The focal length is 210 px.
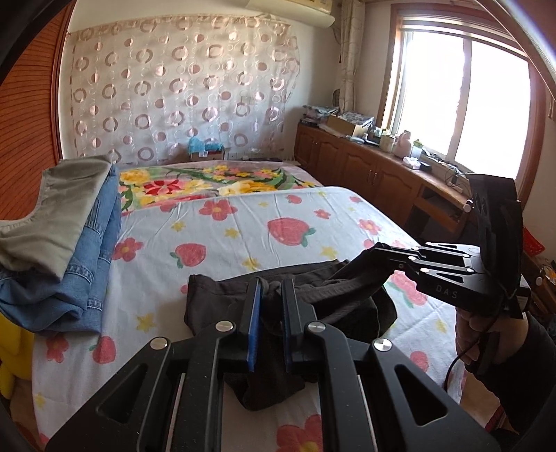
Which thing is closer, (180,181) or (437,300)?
(437,300)

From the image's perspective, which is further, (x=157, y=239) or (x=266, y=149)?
(x=266, y=149)

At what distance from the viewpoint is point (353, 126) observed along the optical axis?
161.2cm

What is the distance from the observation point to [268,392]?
0.143 meters

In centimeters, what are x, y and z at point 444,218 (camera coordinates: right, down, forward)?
(102.8, -10.0, 98.4)

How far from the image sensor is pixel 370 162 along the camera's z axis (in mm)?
1455

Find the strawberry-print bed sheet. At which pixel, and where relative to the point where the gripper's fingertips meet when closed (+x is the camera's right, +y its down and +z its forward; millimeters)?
[243,223], offset (-49, -56, 237)

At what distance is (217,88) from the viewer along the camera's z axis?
1.612 meters

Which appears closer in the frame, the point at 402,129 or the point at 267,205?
the point at 267,205

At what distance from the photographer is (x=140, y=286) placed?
229 mm

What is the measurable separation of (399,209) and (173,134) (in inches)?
79.36

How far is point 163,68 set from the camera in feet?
4.152

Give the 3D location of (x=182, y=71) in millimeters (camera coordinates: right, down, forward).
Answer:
(-796, -1448, 1364)

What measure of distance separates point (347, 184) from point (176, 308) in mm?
1770

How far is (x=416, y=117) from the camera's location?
4.695 ft

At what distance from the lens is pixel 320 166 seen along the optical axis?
1996mm

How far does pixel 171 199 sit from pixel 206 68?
144.0cm

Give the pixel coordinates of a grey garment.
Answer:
[59,209]

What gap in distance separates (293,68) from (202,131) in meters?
1.150
